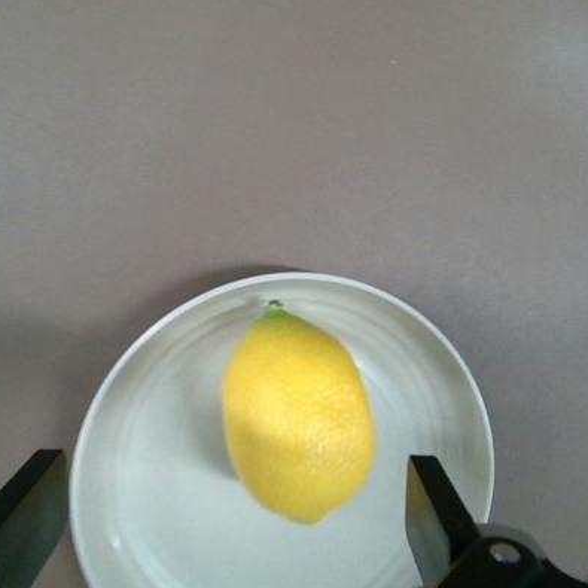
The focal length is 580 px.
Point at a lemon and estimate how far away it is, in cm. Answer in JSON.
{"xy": [296, 417], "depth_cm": 21.9}
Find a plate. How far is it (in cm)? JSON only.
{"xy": [171, 536], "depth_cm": 27.1}
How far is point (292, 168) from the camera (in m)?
0.28
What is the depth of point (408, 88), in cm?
28.9
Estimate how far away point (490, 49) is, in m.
0.30
